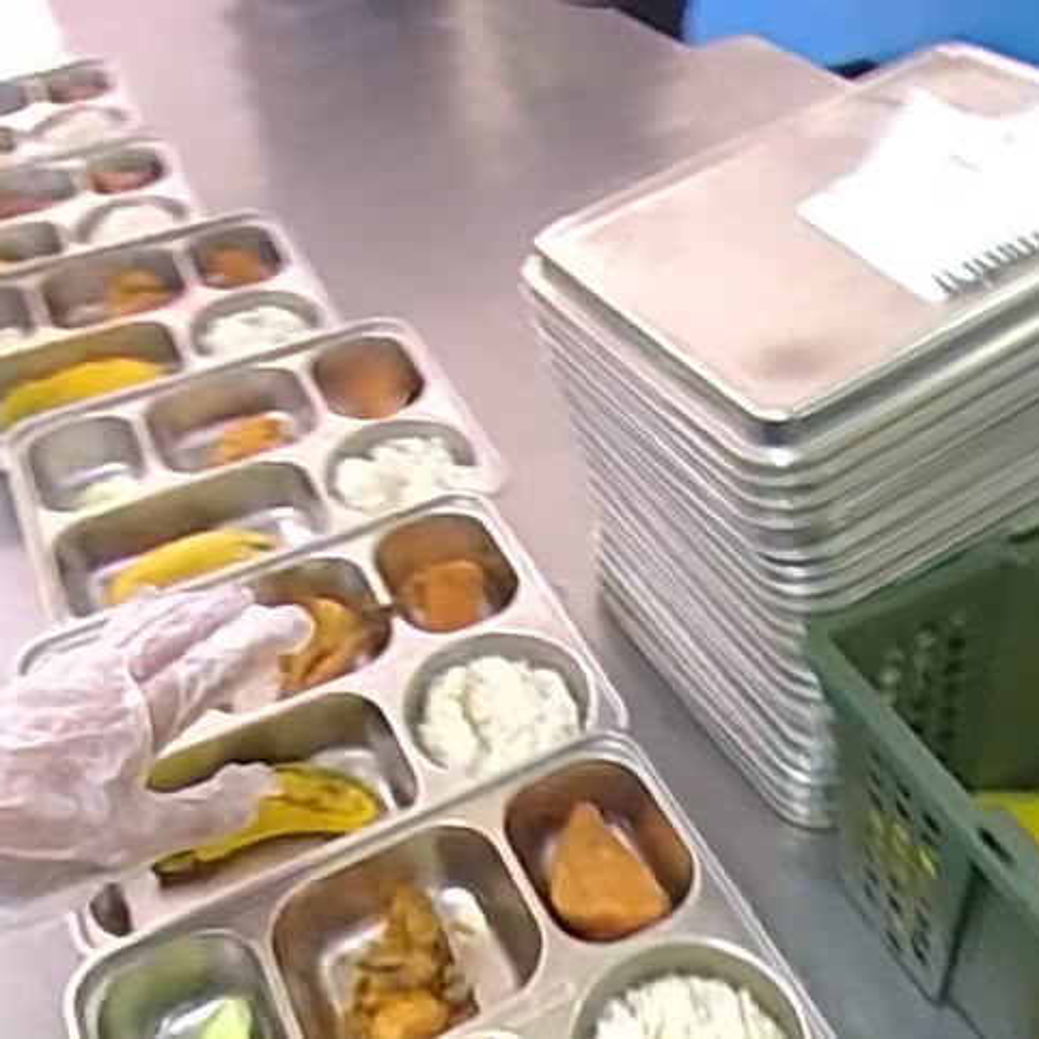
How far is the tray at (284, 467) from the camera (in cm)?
85.4
